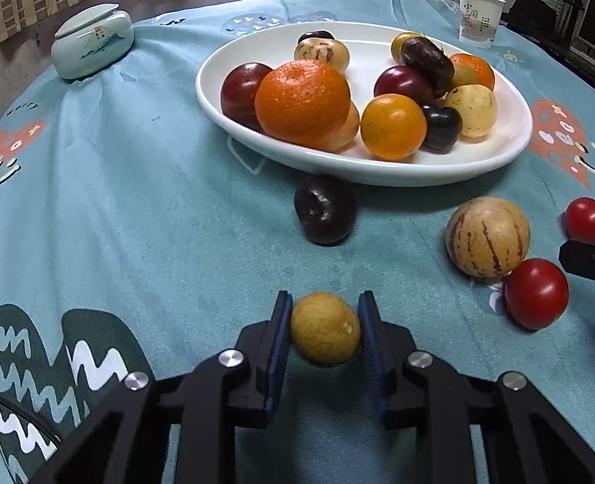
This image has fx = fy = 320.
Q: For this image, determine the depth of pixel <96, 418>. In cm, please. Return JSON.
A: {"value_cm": 5.6}
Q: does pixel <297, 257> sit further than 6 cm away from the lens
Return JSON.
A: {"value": true}
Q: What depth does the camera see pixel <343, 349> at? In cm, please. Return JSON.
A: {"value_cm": 10.5}
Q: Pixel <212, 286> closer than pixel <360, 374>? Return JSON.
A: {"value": false}
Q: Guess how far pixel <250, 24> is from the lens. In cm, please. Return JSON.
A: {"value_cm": 37.3}
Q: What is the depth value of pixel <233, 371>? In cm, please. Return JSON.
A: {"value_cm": 7.8}
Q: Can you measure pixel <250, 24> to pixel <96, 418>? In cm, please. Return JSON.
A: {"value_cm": 47.5}
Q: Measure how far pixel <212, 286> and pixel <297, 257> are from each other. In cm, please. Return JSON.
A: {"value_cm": 4.2}
